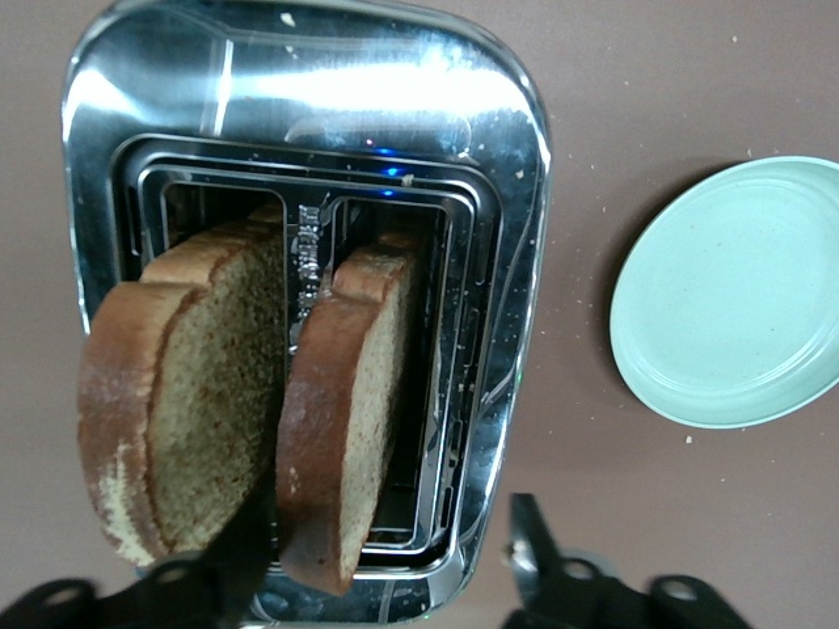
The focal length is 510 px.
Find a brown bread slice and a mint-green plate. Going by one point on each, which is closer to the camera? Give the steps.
Brown bread slice: pixel (342, 389), depth ≈ 13.2 cm
Mint-green plate: pixel (724, 326), depth ≈ 37.1 cm
Depths: 13.2 < 37.1
Closer: brown bread slice
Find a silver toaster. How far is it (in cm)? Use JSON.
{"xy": [354, 114], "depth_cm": 14.5}
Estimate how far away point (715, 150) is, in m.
0.332
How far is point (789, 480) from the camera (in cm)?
43.8
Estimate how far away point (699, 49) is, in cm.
30.9
